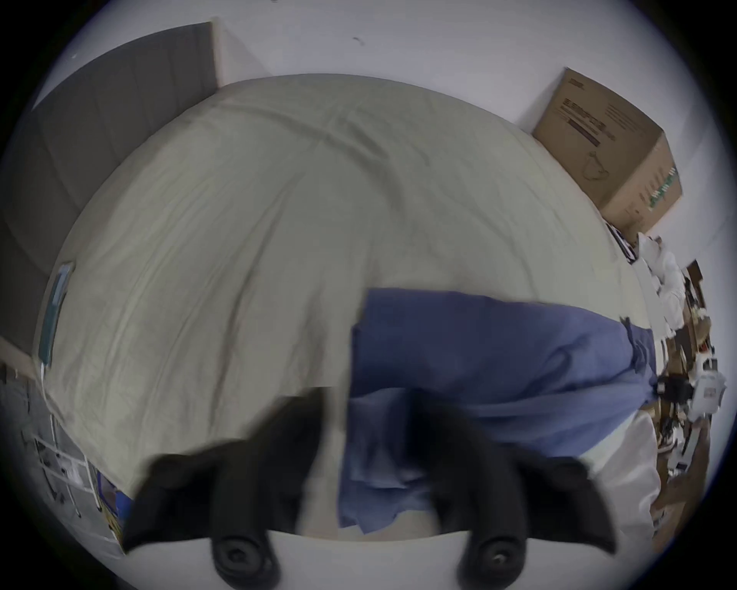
Seen from the camera, which is farther off, the point at column 449, row 113 or the point at column 258, row 324?
the point at column 449, row 113
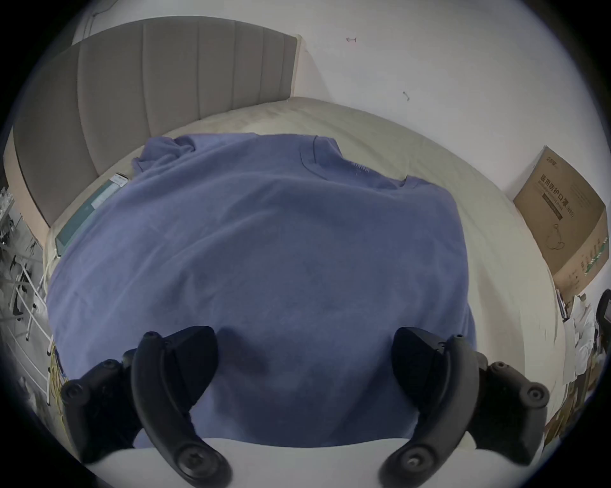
Seen from the camera, which is farther off, the point at column 212, row 326 or the point at column 382, row 306?
the point at column 382, row 306
